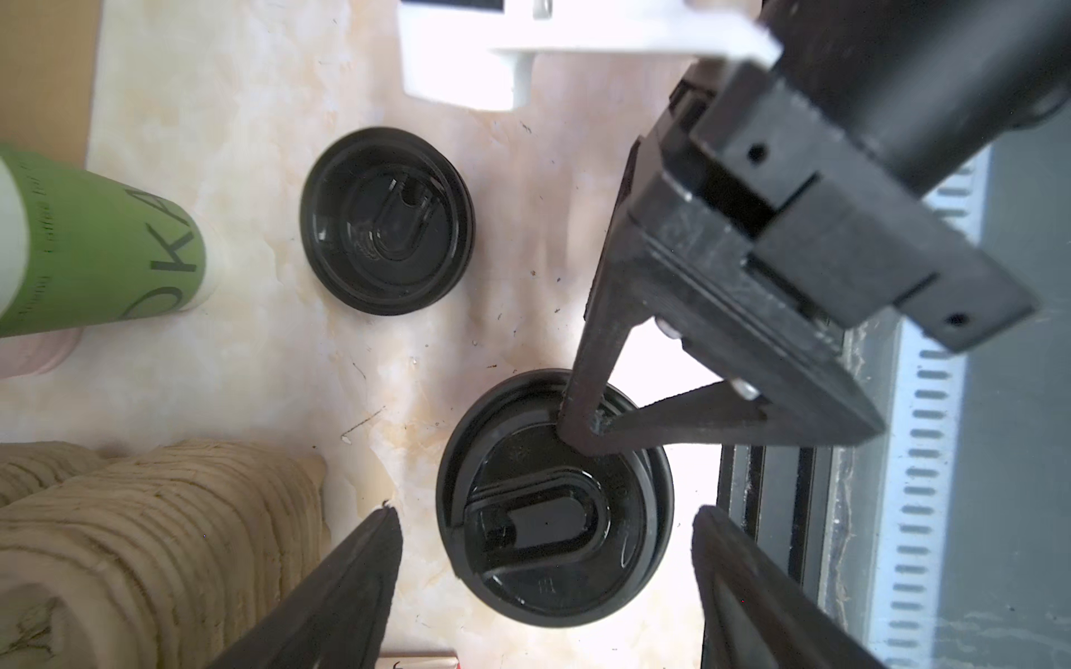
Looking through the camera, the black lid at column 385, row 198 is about 21.3 centimetres away.
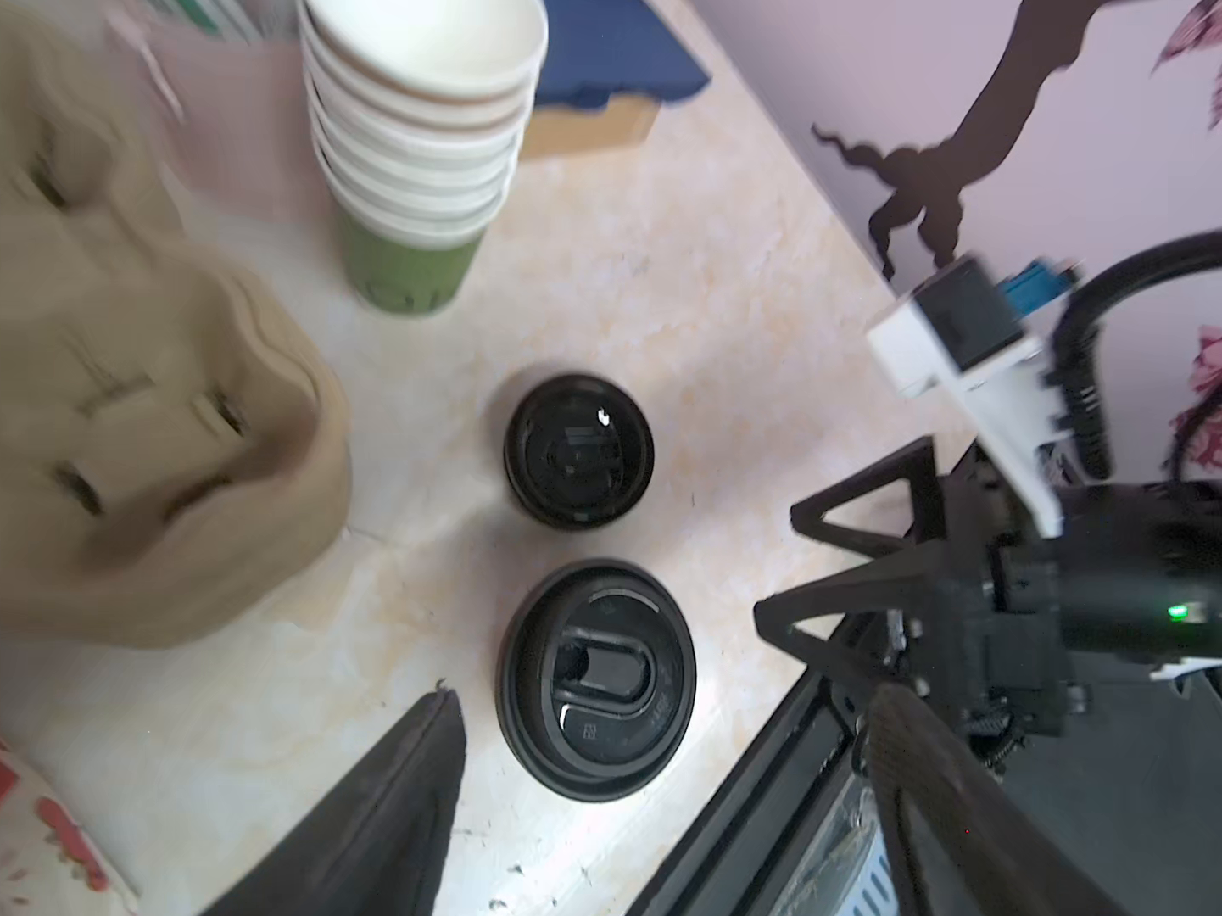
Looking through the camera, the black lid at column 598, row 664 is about 23.3 centimetres away.
